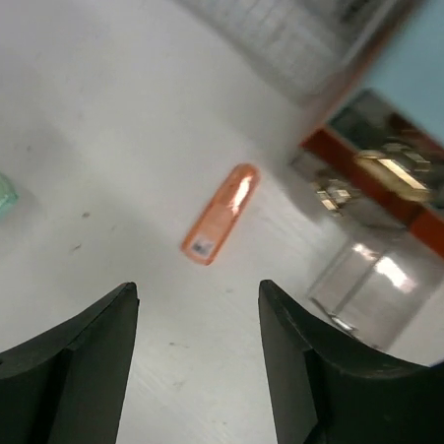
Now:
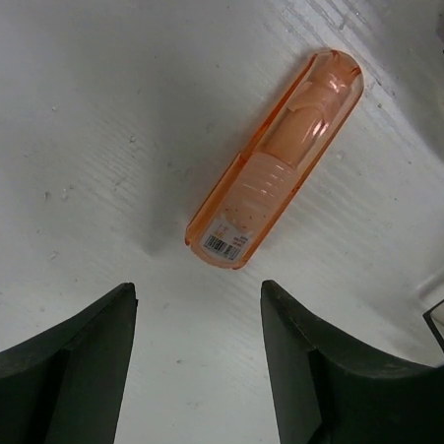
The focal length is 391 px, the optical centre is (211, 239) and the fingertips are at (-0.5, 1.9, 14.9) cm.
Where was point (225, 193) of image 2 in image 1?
[202, 221]
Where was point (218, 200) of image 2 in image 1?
[198, 225]
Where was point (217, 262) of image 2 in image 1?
[196, 259]
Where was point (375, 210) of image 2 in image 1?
[275, 234]
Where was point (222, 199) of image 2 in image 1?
[201, 224]
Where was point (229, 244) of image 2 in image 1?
[204, 247]
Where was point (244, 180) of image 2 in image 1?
[211, 215]
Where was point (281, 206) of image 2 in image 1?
[228, 228]
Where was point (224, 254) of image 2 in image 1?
[201, 253]
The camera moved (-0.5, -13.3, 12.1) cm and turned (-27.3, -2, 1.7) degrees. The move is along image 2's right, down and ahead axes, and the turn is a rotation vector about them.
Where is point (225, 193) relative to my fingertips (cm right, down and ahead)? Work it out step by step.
In image 1: (202, 221)
Lens distortion: small
Without the rotation = (202, 221) rotated by (27.3, 2, -1.7) degrees = (212, 14)
Shift in y = 14 − 193 = -179 px
Pixels from centre = 14 − 239 = -225 px
Depth = (focal length × move down − pixels from centre × move ahead) ÷ shift = (391 × (-13.3) − (-225) × 12.1) ÷ (-179) = (-5200.3 − (-2722.5)) ÷ (-179) = -2477.8 ÷ (-179) = 13.8 cm
Right of the camera = (x − centre x) × depth ÷ focal length = (225 − 211) × 13.8 ÷ 391 = 0.5 cm
Down from the camera = (y − centre y) × depth ÷ focal length = (193 − 239) × 13.8 ÷ 391 = -1.6 cm
Offset = (right, down, depth) − fingertips = (0.5, -1.6, 13.8) − (-0.5, 1.9, 14.9) = (1.0, -3.5, -1.1) cm
Between the fingers? no
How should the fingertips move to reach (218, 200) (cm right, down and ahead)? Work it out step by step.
In image 1: (198, 225)
Lens distortion: small
Without the rotation = (198, 225) rotated by (27.3, 2, -1.7) degrees = (207, 19)
Shift in y = 19 − 200 = -181 px
Pixels from centre = 19 − 239 = -220 px
Depth = (focal length × move down − pixels from centre × move ahead) ÷ shift = (391 × (-13.3) − (-220) × 12.1) ÷ (-181) = (-5200.3 − (-2662)) ÷ (-181) = -2538.3 ÷ (-181) = 14.0 cm
Right of the camera = (x − centre x) × depth ÷ focal length = (218 − 211) × 14.0 ÷ 391 = 0.3 cm
Down from the camera = (y − centre y) × depth ÷ focal length = (200 − 239) × 14.0 ÷ 391 = -1.4 cm
Offset = (right, down, depth) − fingertips = (0.3, -1.4, 14.0) − (-0.5, 1.9, 14.9) = (0.8, -3.3, -0.9) cm
Between the fingers? no
